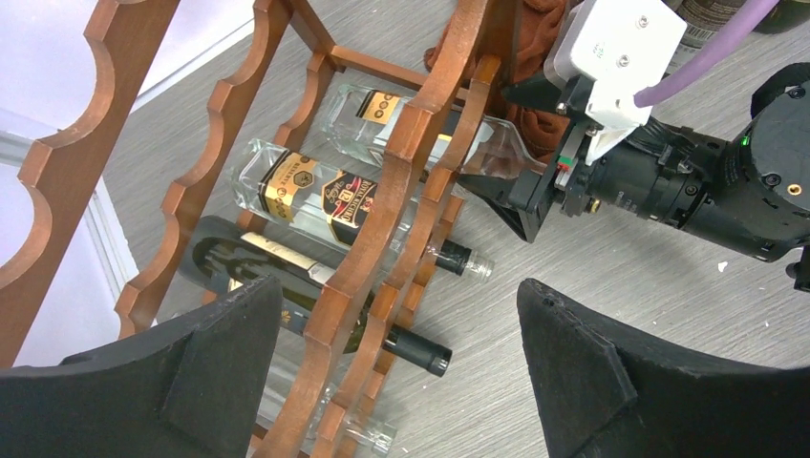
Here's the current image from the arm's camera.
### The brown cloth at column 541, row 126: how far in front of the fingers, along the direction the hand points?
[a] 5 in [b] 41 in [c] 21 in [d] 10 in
d

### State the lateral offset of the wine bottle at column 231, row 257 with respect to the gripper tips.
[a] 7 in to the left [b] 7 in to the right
a

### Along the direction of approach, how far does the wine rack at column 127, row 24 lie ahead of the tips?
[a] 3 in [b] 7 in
b

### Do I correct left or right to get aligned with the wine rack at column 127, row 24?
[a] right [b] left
b

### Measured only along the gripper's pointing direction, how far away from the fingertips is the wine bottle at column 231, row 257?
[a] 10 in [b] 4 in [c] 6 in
c

